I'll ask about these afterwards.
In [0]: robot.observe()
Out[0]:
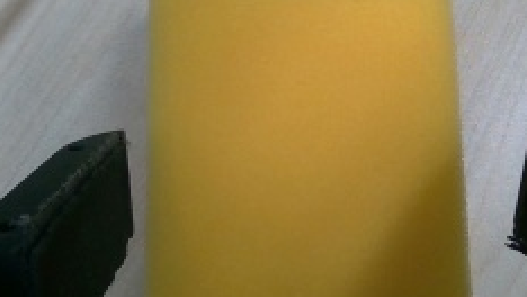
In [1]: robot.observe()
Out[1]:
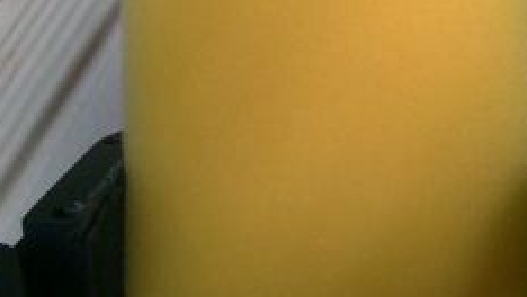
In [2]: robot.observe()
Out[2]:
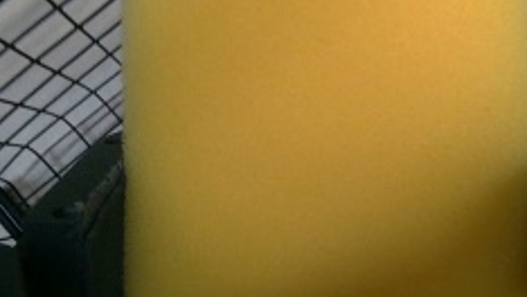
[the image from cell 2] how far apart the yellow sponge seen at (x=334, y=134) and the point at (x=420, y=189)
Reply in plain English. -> In the real scene, the yellow sponge seen at (x=334, y=134) and the point at (x=420, y=189) are separated by 0.6 inches, point to point.
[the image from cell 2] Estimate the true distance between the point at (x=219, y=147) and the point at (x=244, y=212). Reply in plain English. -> Straight-line distance, the point at (x=219, y=147) to the point at (x=244, y=212): 0.4 inches.
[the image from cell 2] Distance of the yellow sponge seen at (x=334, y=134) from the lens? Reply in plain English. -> The camera is separated from the yellow sponge seen at (x=334, y=134) by 3.0 inches.
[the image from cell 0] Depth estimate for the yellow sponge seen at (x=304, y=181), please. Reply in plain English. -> In camera coordinates, the yellow sponge seen at (x=304, y=181) has a depth of 4.0 inches.
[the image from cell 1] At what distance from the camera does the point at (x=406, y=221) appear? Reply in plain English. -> The point at (x=406, y=221) appears at a camera distance of 3.0 inches.
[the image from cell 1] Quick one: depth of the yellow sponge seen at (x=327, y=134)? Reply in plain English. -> The depth of the yellow sponge seen at (x=327, y=134) is 2.9 inches.
